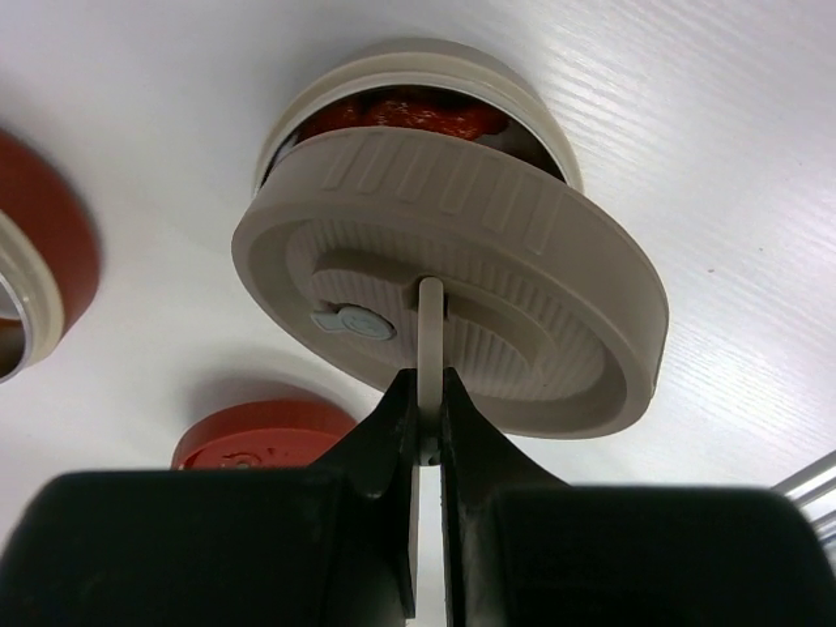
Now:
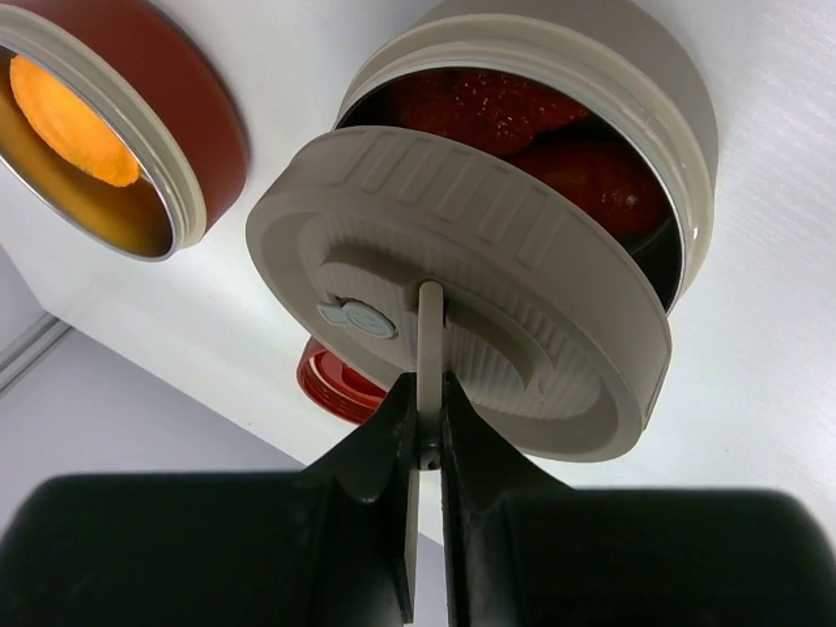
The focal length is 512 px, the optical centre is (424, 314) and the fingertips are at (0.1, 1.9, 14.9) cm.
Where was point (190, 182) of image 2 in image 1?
[47, 287]
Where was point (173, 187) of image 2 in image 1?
[30, 295]
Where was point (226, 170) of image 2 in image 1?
[83, 273]
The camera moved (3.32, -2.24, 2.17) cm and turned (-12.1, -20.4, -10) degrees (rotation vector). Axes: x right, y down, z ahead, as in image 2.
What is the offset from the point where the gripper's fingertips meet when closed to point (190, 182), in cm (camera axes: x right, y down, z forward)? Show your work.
In image 1: (47, 287)
Lens distortion: small
Corrected for the turn = (47, 287) rotated by (12.1, 20.4, 10) degrees = (285, 146)
Disparity in x = 285 − 190 = 95 px
Pixels from centre = 285 − 424 = -139 px
Depth = (focal length × move right − pixels from centre × move ahead) ÷ disparity = (512 × 3.32 − (-139) × 2.17) ÷ 95 = (1699.84 − (-301.63)) ÷ 95 = 2001.47 ÷ 95 = 21.1 cm
Right of the camera ≈ -9.8 cm
Down from the camera ≈ -5.5 cm
Offset = (right, down, depth) − fingertips = (-9.8, -5.5, 21.1) − (0.1, 1.9, 14.9) = (-9.9, -7.4, 6.2) cm
Would closing now pinch that exact spot? no
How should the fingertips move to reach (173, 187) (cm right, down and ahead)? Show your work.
In image 1: (30, 295)
Lens distortion: small
Corrected for the turn = (30, 295) rotated by (12.1, 20.4, 10) degrees = (272, 151)
Disparity in x = 272 − 173 = 99 px
Pixels from centre = 272 − 424 = -152 px
Depth = (focal length × move right − pixels from centre × move ahead) ÷ disparity = (512 × 3.32 − (-152) × 2.17) ÷ 99 = (1699.84 − (-329.84)) ÷ 99 = 2029.68 ÷ 99 = 20.5 cm
Right of the camera ≈ -10.2 cm
Down from the camera ≈ -5.1 cm
Offset = (right, down, depth) − fingertips = (-10.2, -5.1, 20.5) − (0.1, 1.9, 14.9) = (-10.3, -7.0, 5.6) cm
Would closing now pinch that exact spot? no
